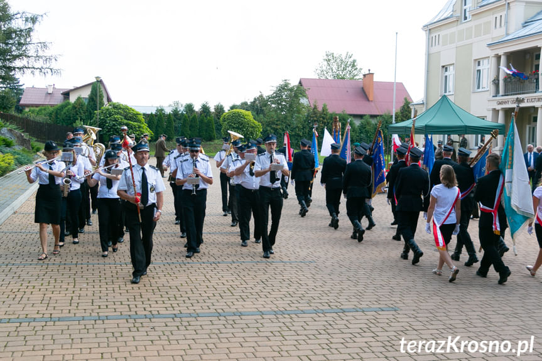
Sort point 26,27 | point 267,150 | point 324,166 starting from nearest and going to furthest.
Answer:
point 267,150
point 324,166
point 26,27

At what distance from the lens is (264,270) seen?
849cm

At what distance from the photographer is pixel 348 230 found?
1275cm

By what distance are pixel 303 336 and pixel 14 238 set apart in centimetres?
736

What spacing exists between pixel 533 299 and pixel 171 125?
165ft

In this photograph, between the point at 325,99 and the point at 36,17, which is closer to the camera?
the point at 36,17

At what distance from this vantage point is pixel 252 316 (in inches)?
243

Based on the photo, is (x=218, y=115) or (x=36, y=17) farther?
(x=218, y=115)

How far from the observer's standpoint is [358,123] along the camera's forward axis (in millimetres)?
64688

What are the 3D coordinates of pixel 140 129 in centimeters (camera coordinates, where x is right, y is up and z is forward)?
(-1104, 437, 4459)

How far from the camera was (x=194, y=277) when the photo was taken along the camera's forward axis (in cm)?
790

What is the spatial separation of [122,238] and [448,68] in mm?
30637

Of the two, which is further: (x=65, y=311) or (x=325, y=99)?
(x=325, y=99)

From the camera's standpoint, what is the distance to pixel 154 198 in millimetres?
7707

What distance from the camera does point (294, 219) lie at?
14375 millimetres

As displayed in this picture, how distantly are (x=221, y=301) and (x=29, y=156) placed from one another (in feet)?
80.6

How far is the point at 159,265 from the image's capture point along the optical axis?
8.59m

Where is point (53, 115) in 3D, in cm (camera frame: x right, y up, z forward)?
(-2556, 768, 6178)

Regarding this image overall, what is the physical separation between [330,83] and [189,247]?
208 feet

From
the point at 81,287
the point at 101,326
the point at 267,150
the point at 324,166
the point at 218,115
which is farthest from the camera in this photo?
the point at 218,115

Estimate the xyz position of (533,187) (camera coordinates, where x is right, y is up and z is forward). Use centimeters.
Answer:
(918, -24, 1838)

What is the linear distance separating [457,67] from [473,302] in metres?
30.1

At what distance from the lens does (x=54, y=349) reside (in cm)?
501
